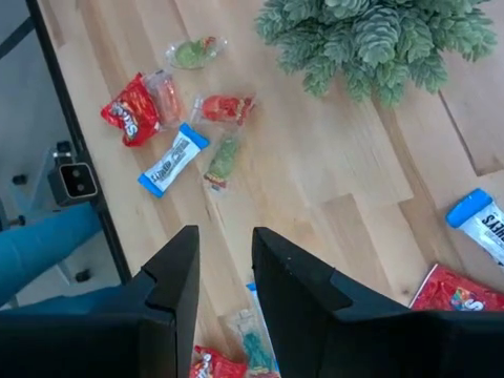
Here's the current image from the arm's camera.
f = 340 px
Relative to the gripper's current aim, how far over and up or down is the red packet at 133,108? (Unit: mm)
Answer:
Left 87 millimeters / up 3 millimeters.
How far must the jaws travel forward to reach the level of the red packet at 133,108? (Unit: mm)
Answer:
295 millimeters.
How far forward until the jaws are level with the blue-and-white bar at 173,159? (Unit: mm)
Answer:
259 millimeters.
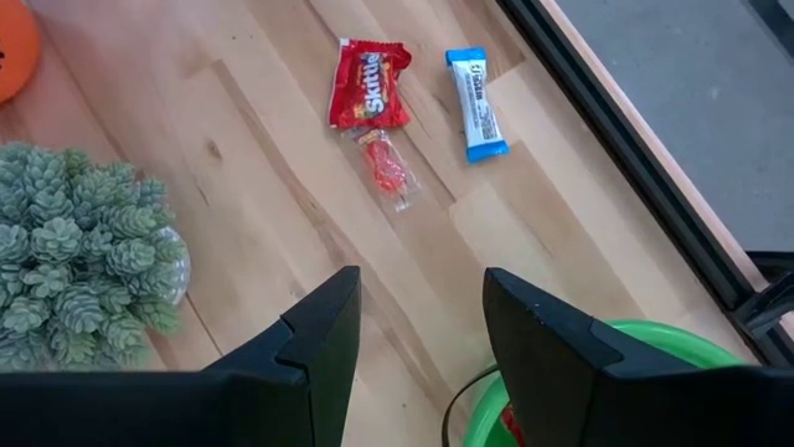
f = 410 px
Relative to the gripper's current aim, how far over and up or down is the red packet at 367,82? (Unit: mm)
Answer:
Left 33 millimeters / up 45 millimeters.
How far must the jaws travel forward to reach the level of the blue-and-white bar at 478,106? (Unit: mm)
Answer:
240 millimeters.
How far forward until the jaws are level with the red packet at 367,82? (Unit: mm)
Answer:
250 millimeters.
